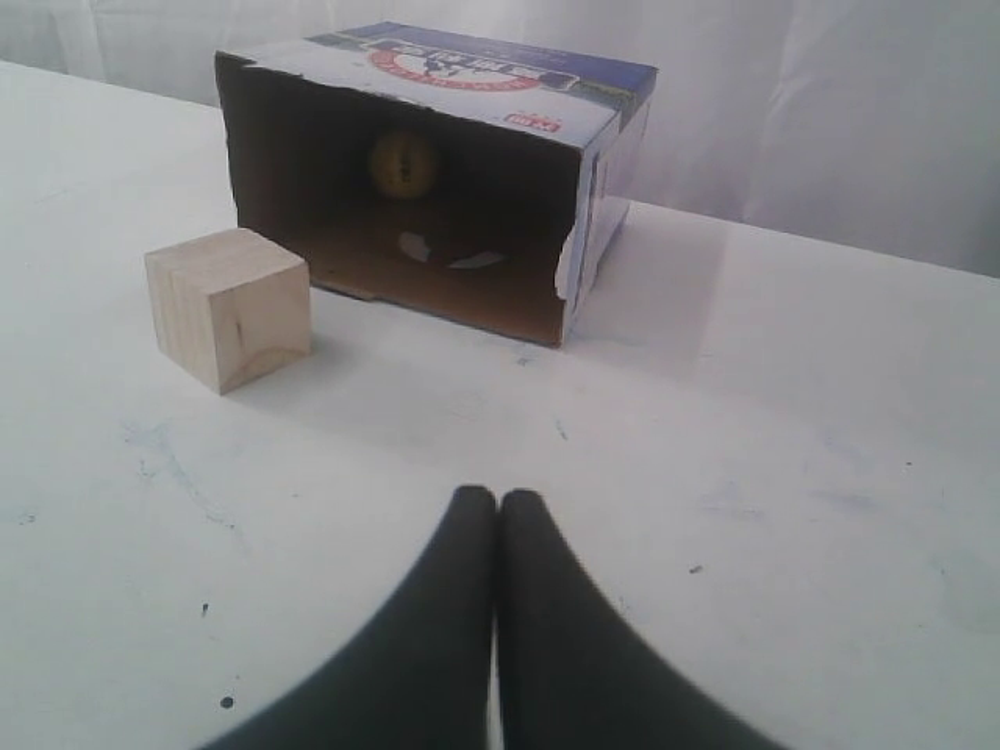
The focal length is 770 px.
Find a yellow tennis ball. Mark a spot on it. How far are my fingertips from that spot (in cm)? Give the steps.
Where the fingertips would meet: pixel (494, 546), depth ≈ 12.0 cm
Yellow tennis ball: pixel (403, 164), depth ≈ 63.0 cm
Forward = object depth - fingertip depth = 63.0 - 12.0 = 51.0 cm
Right of the fingertips ≈ -7.6 cm
Down from the fingertips ≈ -17.7 cm
Straight-line distance = √(forward² + right² + down²) = √(51.0² + (-7.6)² + (-17.7)²) = 54.5 cm
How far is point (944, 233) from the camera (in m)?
0.711
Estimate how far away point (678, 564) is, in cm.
34.6
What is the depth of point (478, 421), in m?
0.420
